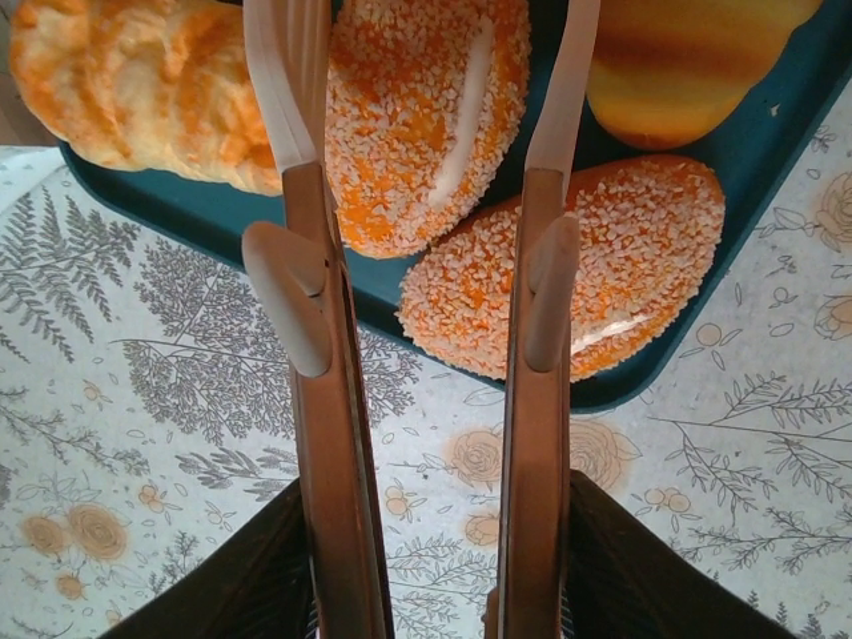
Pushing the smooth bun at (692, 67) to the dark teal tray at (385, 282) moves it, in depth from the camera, farther
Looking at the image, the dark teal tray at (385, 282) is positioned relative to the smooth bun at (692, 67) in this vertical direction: down.
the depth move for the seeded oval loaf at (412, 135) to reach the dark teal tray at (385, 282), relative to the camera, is farther
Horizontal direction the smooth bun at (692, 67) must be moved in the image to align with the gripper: left.
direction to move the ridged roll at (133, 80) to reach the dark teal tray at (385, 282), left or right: right
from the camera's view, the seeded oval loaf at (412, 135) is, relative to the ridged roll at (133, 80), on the right.
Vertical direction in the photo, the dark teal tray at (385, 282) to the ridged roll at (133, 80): up.
